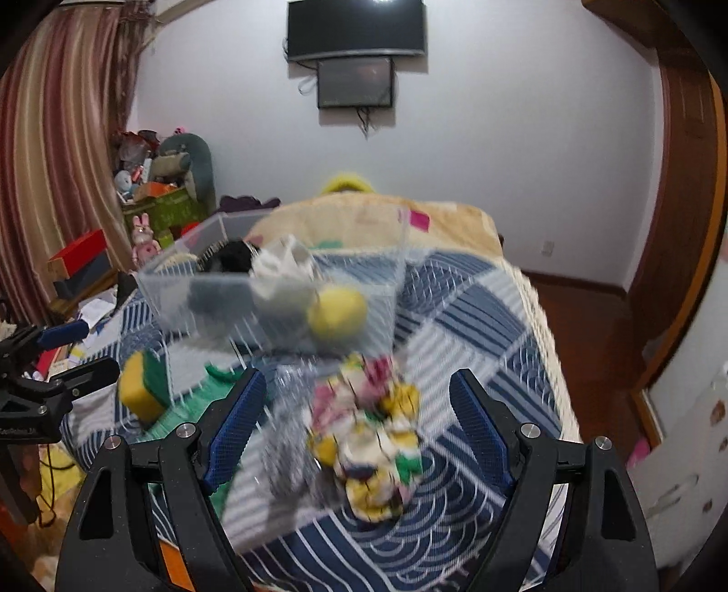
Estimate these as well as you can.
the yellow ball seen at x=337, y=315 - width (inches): 1.6
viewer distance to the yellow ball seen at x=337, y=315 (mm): 191
